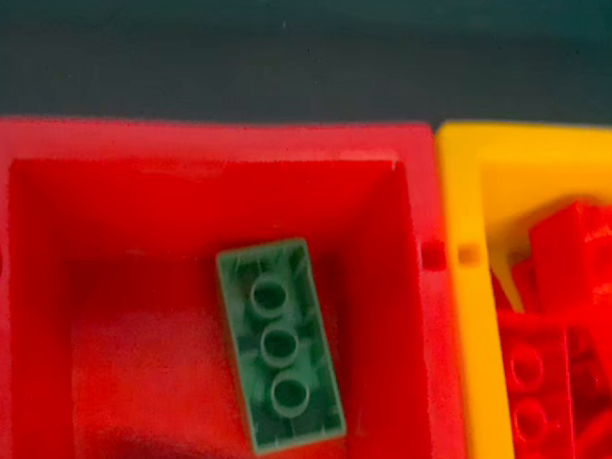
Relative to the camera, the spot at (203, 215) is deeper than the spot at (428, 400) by 4.4 centimetres.
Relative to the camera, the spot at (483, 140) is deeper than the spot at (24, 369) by 3.0 centimetres.
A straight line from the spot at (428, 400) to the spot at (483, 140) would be 7.1 centimetres long.
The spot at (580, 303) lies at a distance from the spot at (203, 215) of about 12.3 centimetres.
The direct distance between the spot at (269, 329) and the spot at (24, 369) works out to 8.0 centimetres.
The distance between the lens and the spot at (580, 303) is 20.5 centimetres.
